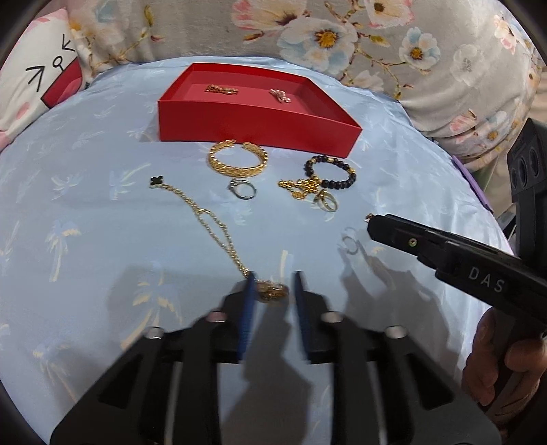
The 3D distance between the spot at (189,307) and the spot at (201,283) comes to 0.017 metres.
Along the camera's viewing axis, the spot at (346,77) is 0.525 metres out.
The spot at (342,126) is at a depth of 0.225 metres.
